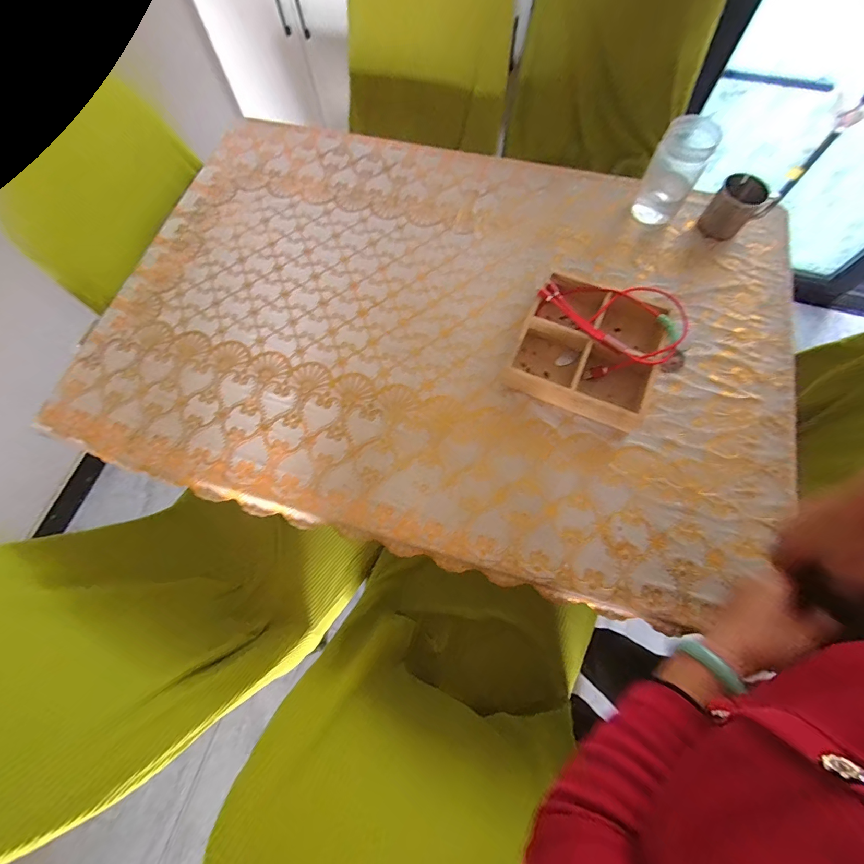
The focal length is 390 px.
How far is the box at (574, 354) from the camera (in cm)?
59.6
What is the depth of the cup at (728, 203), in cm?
66.2
